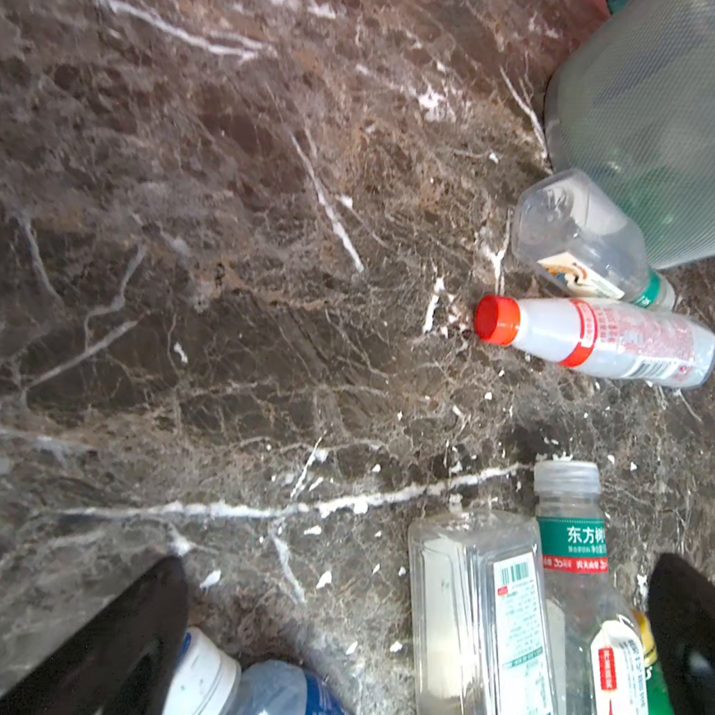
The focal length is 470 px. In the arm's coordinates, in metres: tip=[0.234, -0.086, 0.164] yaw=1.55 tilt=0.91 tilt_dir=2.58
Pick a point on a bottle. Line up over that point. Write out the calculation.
Bottle: at (606, 339)
Going straight down, the gripper lands at: (223, 513)
Gap right in the picture ≈ 0.227 m
Gap up in the picture ≈ 0.094 m
Picture right, in the arm's axes = (cos(yaw), sin(yaw)) = (cos(1.55), sin(1.55)) = (0.021, 1.000)
Picture up, in the arm's axes = (-sin(yaw), cos(yaw)) = (-1.000, 0.021)
Move = gap right * picture right + gap up * picture up = 0.227 * (0.021, 1.000) + 0.094 * (-1.000, 0.021) = (-0.089, 0.229) m
Target = tip + move = (0.234, -0.086) + (-0.089, 0.229) = (0.145, 0.143) m
Distance to move = sqrt((-0.089)^2 + 0.229^2) = 0.246 m
Lined up to begin with (within 0.02 m)? 0.246 >= 0.02, so no
